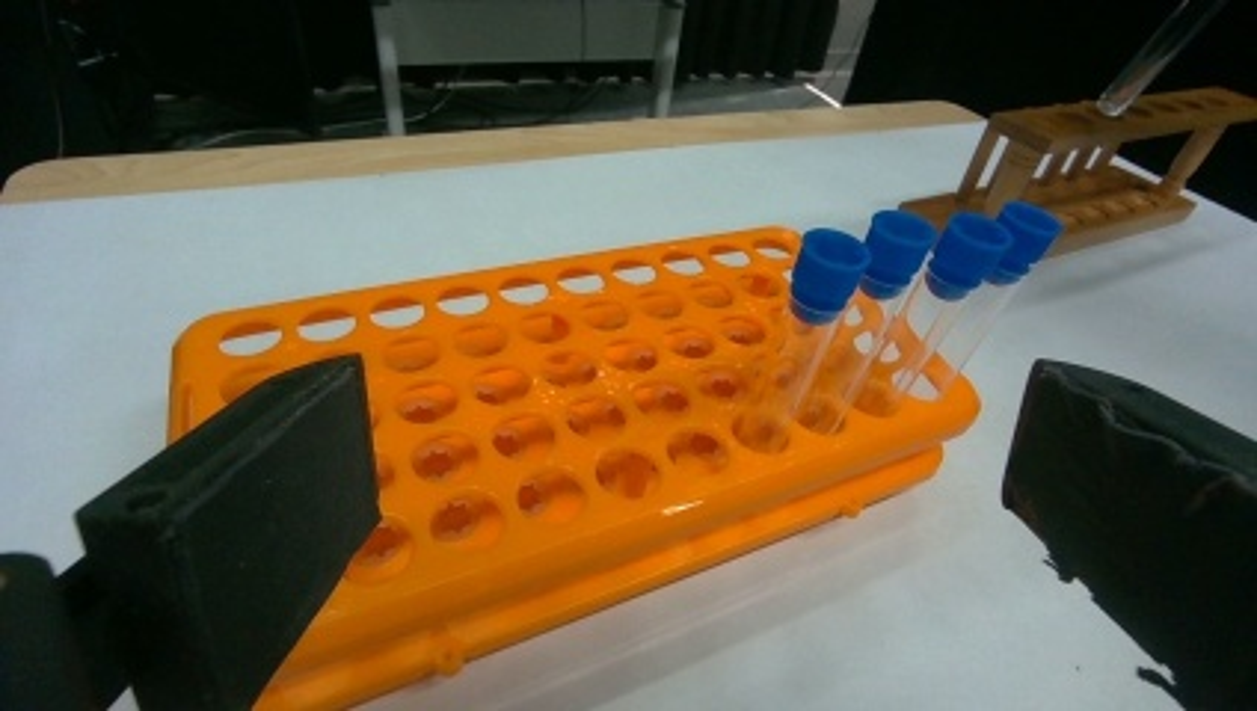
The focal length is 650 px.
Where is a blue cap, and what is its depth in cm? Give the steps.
Pixel: (831, 262)
Edge pixels: (812, 320), (841, 233)
Size in pixels = √((841 - 812)² + (320 - 233)²) = 92 px
Physical size ≈ 2.2 cm
Depth = focal length · physical size / size in pixels = 650 · 2.2 / 92 = 15.5 cm
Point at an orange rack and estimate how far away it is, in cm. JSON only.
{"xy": [573, 484], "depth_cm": 17.5}
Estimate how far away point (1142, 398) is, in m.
0.07
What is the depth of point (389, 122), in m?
1.61
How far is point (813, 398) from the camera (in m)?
0.20
